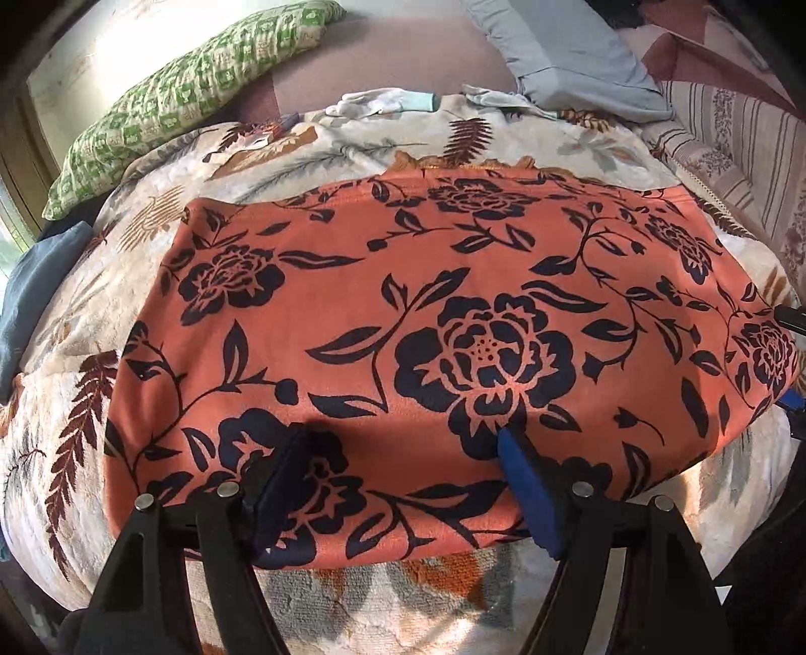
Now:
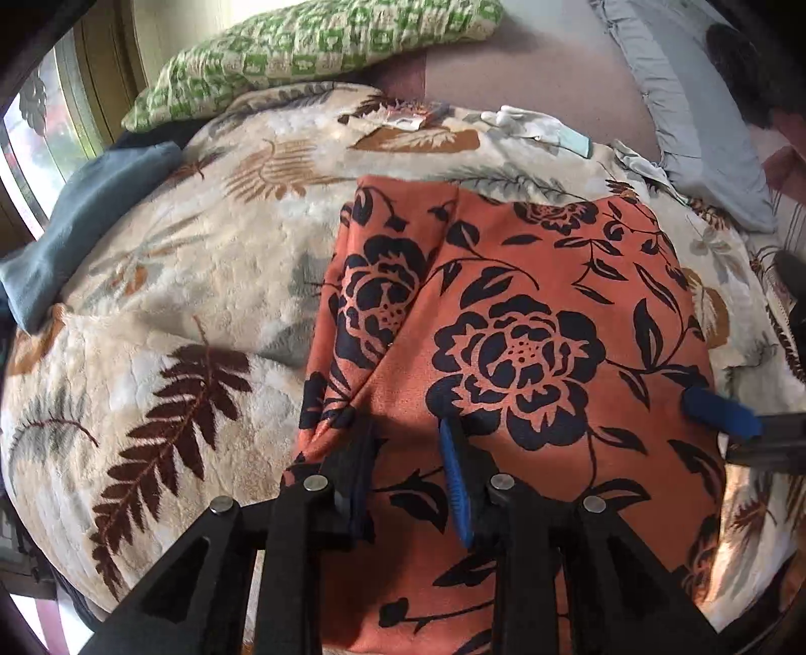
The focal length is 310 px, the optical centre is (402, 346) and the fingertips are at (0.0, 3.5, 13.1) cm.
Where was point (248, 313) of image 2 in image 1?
[126, 326]
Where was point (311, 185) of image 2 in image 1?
[174, 220]
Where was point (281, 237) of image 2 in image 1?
[149, 266]
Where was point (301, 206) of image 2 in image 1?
[165, 239]
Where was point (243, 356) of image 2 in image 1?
[115, 351]
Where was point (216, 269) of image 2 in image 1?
[110, 305]
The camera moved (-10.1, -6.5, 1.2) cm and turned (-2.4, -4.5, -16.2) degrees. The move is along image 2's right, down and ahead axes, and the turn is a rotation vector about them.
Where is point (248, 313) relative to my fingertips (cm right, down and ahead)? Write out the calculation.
Match in image 1: (126, 326)
Lens distortion: too large to triangulate
Depth ≈ 18.4 cm
Right of the camera ≈ -10.1 cm
Down from the camera ≈ -2.2 cm
From the fingertips = (right, down, depth) - fingertips = (-10.1, -2.2, 18.4) - (0.0, 3.5, 13.1) = (-10.1, -5.7, 5.3) cm
Between the fingers? no
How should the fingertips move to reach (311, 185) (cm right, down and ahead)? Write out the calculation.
Match in image 1: (174, 220)
Lens distortion: too large to triangulate
Depth ≈ 26.0 cm
Right of the camera ≈ -8.7 cm
Down from the camera ≈ -15.6 cm
From the fingertips = (right, down, depth) - fingertips = (-8.7, -15.6, 26.0) - (0.0, 3.5, 13.1) = (-8.7, -19.1, 12.9) cm
Between the fingers? no
